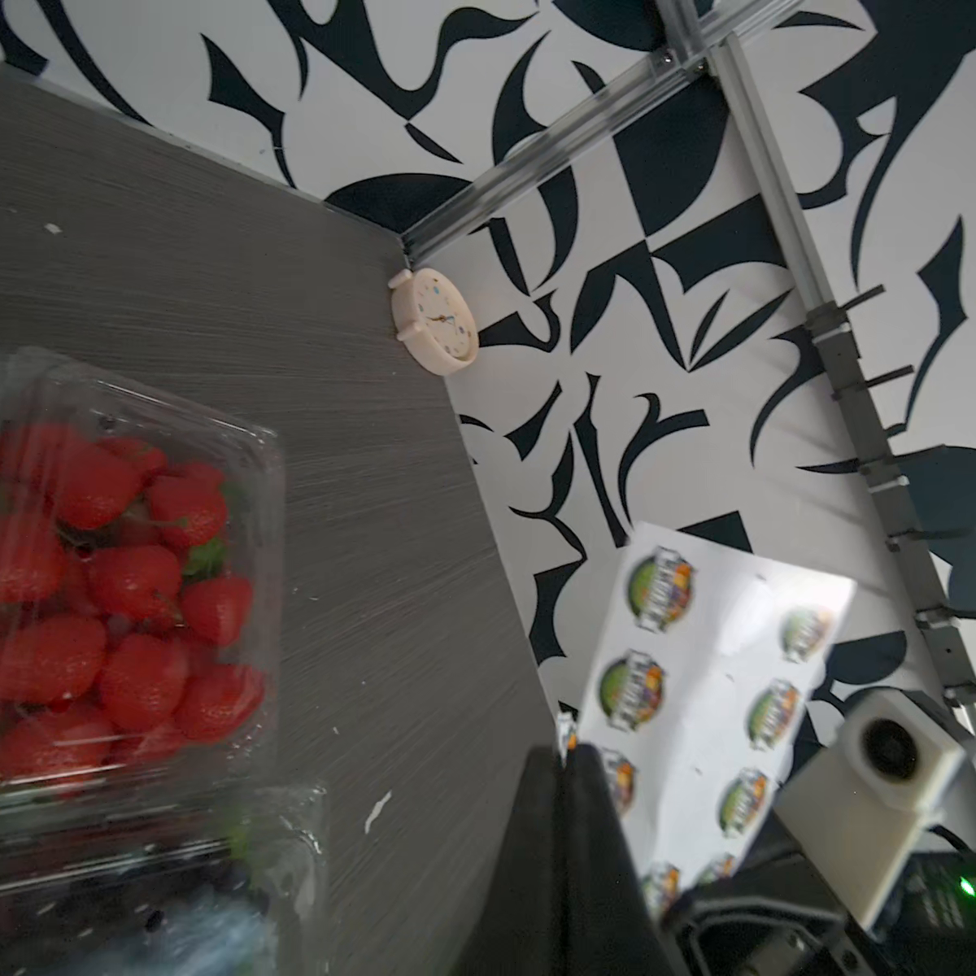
Quick one: is the small round printed sticker at pixel <633, 679> under 2 inches wide? (Y/N) Y.
Along the viewing direction, how far away is the sticker sheet, in inches? Use a full sentence. Relative to the camera, the sticker sheet sits at a depth of 5.9 inches.
